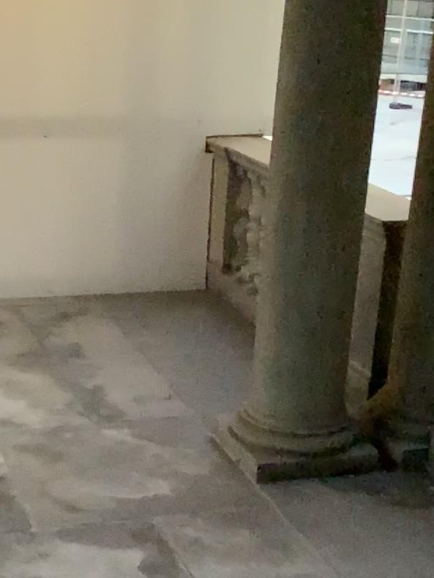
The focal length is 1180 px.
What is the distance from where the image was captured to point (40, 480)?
478cm

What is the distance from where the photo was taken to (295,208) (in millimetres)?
4803

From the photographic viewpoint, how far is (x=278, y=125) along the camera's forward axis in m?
4.76

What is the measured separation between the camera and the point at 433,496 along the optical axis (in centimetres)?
493

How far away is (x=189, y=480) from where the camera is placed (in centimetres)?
489
